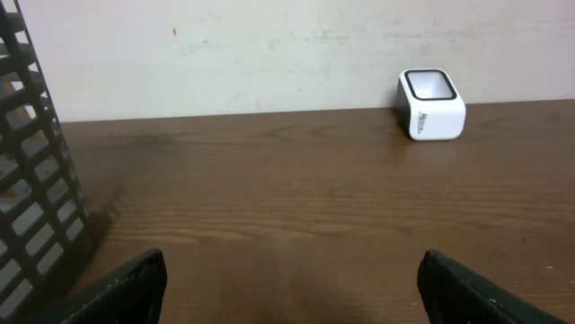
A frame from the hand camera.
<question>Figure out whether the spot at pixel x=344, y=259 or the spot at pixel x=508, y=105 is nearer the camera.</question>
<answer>the spot at pixel x=344, y=259</answer>
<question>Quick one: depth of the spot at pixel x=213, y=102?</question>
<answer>around 59.9 cm</answer>
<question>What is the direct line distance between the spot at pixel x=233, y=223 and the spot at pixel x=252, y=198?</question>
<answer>around 4.8 cm</answer>
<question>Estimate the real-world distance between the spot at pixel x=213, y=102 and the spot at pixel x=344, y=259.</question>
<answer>around 43.3 cm</answer>
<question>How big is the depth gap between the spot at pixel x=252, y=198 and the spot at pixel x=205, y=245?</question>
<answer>around 6.3 cm</answer>
